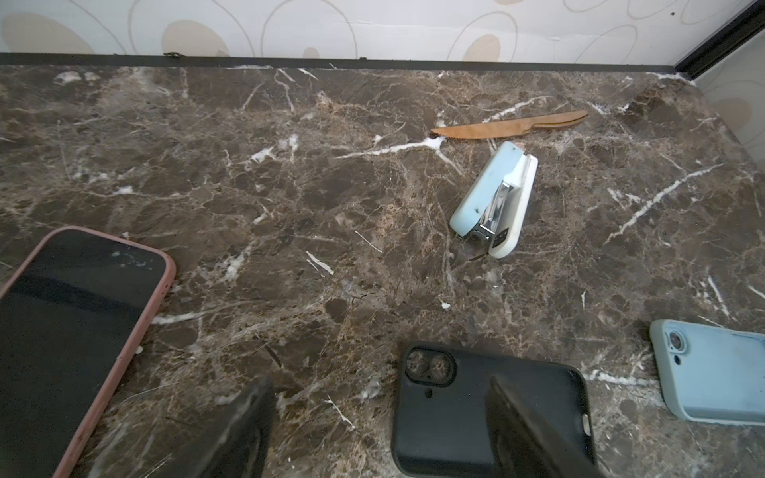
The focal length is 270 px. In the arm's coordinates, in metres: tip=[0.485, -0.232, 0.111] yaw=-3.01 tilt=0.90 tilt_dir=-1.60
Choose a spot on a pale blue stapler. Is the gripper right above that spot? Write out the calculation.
Pale blue stapler: pixel (492, 203)
Where the gripper would land: (347, 381)
Offset right in the picture: about 0.116 m
Offset up in the picture: about 0.126 m
Picture right, in the arm's axes = (cos(yaw), sin(yaw)) = (cos(-3.01), sin(-3.01)) = (-0.991, -0.131)
Picture up, in the arm's axes = (-sin(yaw), cos(yaw)) = (0.131, -0.991)
Move = offset right * picture right + offset up * picture up = 0.116 * (-0.991, -0.131) + 0.126 * (0.131, -0.991) = (-0.098, -0.140) m
Target = tip + move = (0.485, -0.232) + (-0.098, -0.140) = (0.387, -0.372) m
Length of the move = sqrt((-0.098)^2 + (-0.140)^2) = 0.171 m
Lined up (within 0.02 m)? 0.171 >= 0.02, so no
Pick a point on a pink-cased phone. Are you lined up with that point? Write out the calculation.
Pink-cased phone: pixel (75, 330)
Where the gripper would land: (347, 381)
Offset right in the picture: about -0.160 m
Offset up in the picture: about 0.028 m
Picture right, in the arm's axes = (cos(yaw), sin(yaw)) = (cos(-3.01), sin(-3.01)) = (-0.991, -0.131)
Picture up, in the arm's axes = (-sin(yaw), cos(yaw)) = (0.131, -0.991)
Move = offset right * picture right + offset up * picture up = -0.160 * (-0.991, -0.131) + 0.028 * (0.131, -0.991) = (0.162, -0.007) m
Target = tip + move = (0.485, -0.232) + (0.162, -0.007) = (0.647, -0.239) m
Length of the move = sqrt(0.162^2 + (-0.007)^2) = 0.162 m
Lined up (within 0.02 m)? 0.162 >= 0.02, so no
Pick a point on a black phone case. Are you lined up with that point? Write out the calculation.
Black phone case: pixel (456, 413)
Where the gripper would land: (347, 381)
Offset right in the picture: about 0.074 m
Offset up in the picture: about -0.020 m
Picture right, in the arm's axes = (cos(yaw), sin(yaw)) = (cos(-3.01), sin(-3.01)) = (-0.991, -0.131)
Picture up, in the arm's axes = (-sin(yaw), cos(yaw)) = (0.131, -0.991)
Move = offset right * picture right + offset up * picture up = 0.074 * (-0.991, -0.131) + (-0.020) * (0.131, -0.991) = (-0.076, 0.010) m
Target = tip + move = (0.485, -0.232) + (-0.076, 0.010) = (0.409, -0.222) m
Length of the move = sqrt((-0.076)^2 + 0.010^2) = 0.077 m
Lined up (within 0.02 m)? 0.077 >= 0.02, so no
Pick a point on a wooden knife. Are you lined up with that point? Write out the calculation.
Wooden knife: pixel (508, 125)
Where the gripper would land: (347, 381)
Offset right in the picture: about 0.166 m
Offset up in the picture: about 0.233 m
Picture right, in the arm's axes = (cos(yaw), sin(yaw)) = (cos(-3.01), sin(-3.01)) = (-0.991, -0.131)
Picture up, in the arm's axes = (-sin(yaw), cos(yaw)) = (0.131, -0.991)
Move = offset right * picture right + offset up * picture up = 0.166 * (-0.991, -0.131) + 0.233 * (0.131, -0.991) = (-0.134, -0.253) m
Target = tip + move = (0.485, -0.232) + (-0.134, -0.253) = (0.351, -0.485) m
Length of the move = sqrt((-0.134)^2 + (-0.253)^2) = 0.286 m
Lined up (within 0.02 m)? 0.286 >= 0.02, so no
